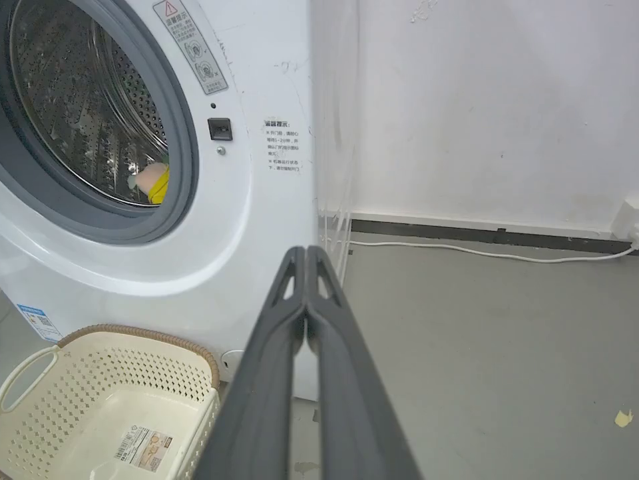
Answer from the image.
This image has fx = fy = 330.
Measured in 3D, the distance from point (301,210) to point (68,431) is 0.574 meters.
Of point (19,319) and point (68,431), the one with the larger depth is point (19,319).
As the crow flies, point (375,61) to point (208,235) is 0.558 meters.
